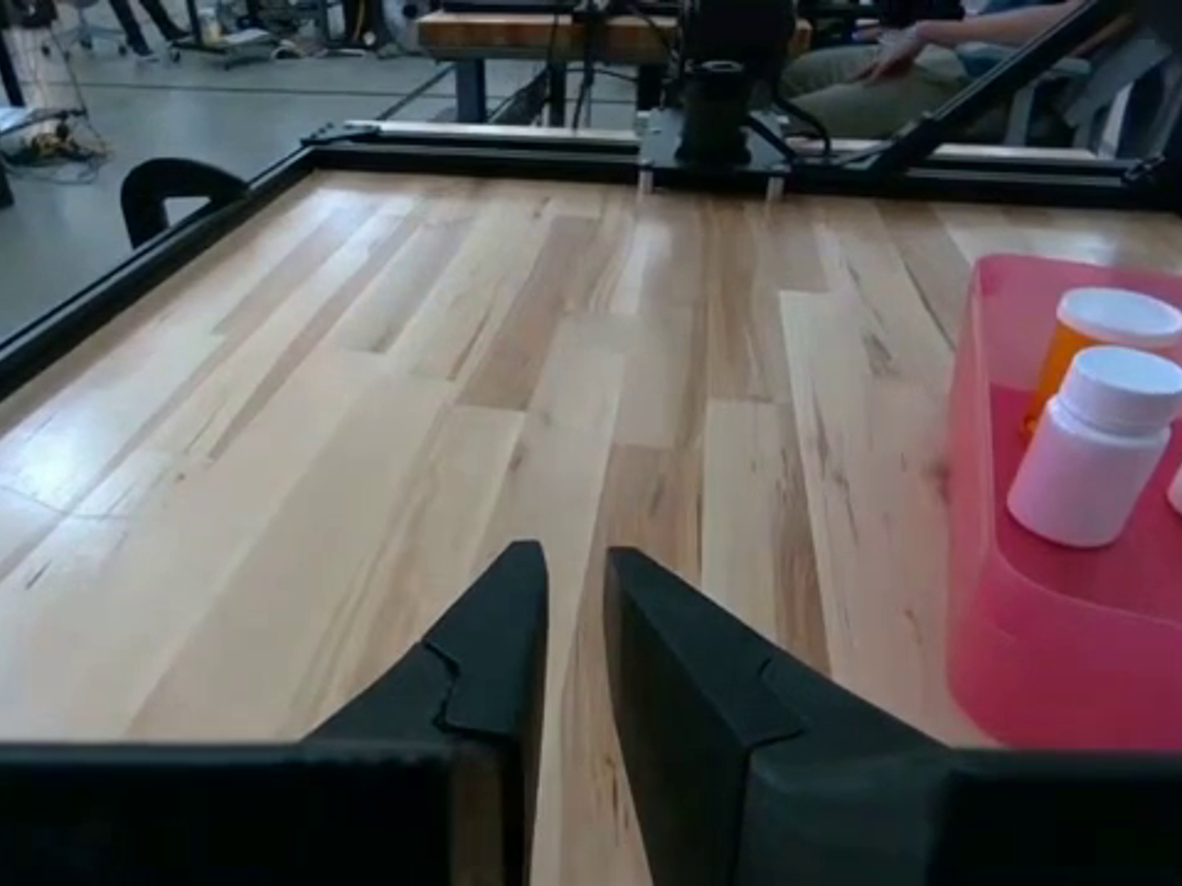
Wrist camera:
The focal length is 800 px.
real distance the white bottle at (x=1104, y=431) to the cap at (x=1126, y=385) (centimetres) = 1.9
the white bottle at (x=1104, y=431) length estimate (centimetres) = 7.7
